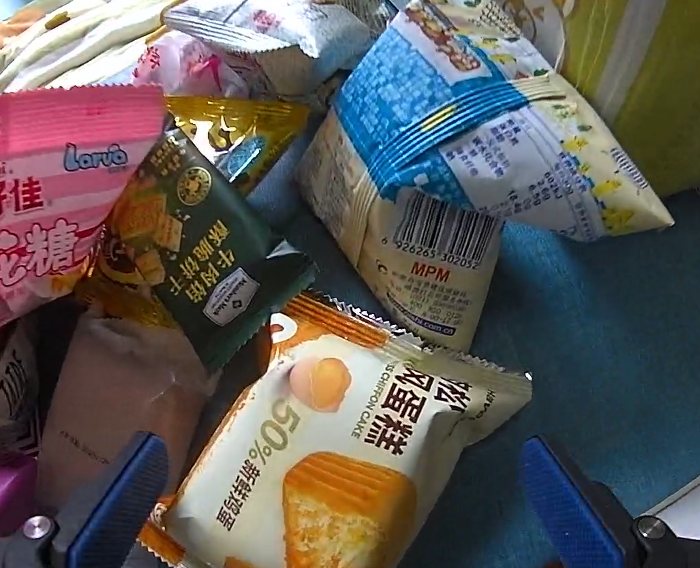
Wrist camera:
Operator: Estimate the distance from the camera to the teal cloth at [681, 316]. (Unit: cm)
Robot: 14.4cm
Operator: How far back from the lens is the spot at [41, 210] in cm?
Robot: 11.5cm
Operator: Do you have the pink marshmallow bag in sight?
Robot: Yes
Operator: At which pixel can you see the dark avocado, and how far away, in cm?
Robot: Not visible
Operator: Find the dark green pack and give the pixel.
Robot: [203, 242]
